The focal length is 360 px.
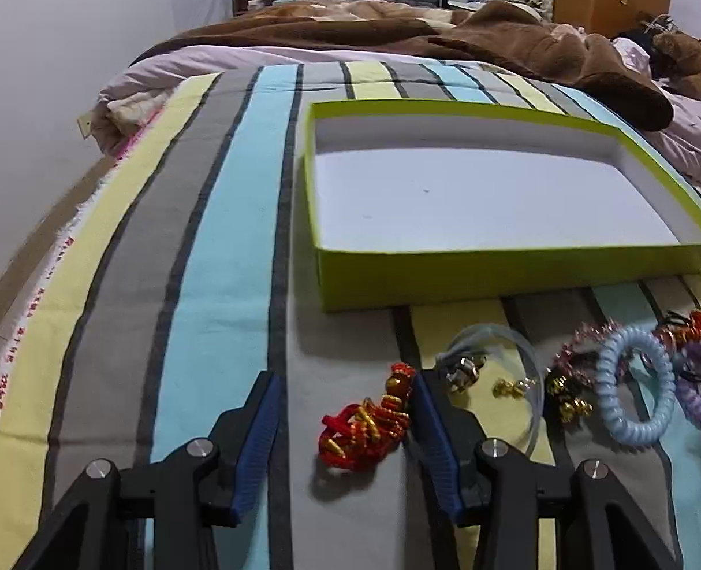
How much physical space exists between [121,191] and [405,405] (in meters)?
0.230

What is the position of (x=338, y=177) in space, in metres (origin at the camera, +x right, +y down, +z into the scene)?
(-0.007, -0.065, 0.209)

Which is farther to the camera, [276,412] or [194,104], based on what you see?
[194,104]

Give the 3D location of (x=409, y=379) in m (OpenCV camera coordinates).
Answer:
(0.019, 0.031, 0.112)

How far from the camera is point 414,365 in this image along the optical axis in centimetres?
13.3

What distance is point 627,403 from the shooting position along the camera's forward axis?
11.3 centimetres

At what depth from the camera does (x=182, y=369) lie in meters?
0.127

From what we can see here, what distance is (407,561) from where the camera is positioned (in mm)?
85

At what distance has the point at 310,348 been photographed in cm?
13.6

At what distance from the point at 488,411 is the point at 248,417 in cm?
8.6

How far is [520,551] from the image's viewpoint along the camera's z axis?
0.044m

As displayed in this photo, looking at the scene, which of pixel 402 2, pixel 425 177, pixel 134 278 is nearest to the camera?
pixel 134 278

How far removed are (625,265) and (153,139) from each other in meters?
0.357

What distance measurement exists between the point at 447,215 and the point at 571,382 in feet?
0.356

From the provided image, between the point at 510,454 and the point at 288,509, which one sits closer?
the point at 510,454

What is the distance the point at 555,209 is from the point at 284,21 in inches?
30.78

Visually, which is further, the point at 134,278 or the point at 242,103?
the point at 242,103

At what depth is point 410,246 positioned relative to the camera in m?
0.171

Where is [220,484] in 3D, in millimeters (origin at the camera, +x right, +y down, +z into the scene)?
(-28, 43, 64)

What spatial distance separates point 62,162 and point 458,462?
4.725ft

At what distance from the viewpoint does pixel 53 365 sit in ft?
0.397

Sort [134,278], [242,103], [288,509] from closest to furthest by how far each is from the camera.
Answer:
[288,509] → [134,278] → [242,103]

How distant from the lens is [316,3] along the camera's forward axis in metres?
1.169
